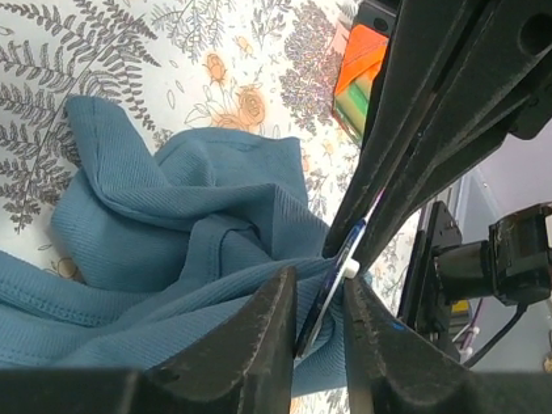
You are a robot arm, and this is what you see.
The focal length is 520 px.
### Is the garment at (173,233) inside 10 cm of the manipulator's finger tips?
No

